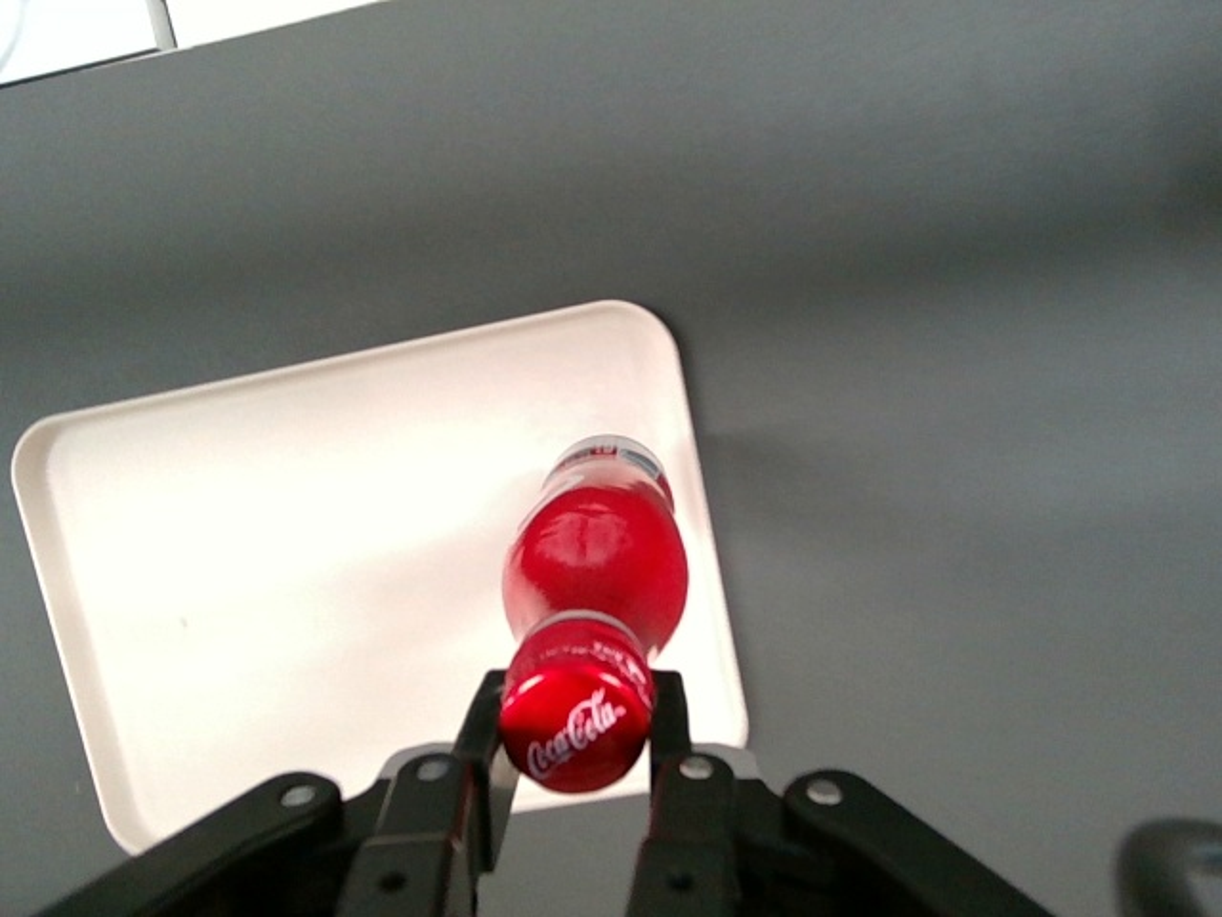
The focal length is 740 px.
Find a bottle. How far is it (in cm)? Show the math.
Position in the image: (596, 562)
Edge pixels: (506, 613), (680, 615)
Apparent size = sqrt((680 - 506)**2 + (615 - 613)**2) = 174 px
Actual size ~ 4.4 cm
Depth = focal length * actual size / apparent size = 740 * 4.4 / 174 = 18.7 cm
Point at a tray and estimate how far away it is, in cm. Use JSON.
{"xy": [270, 549], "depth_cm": 40.6}
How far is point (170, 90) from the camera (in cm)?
38.5
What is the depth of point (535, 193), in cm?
38.3
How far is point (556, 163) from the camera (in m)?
0.381
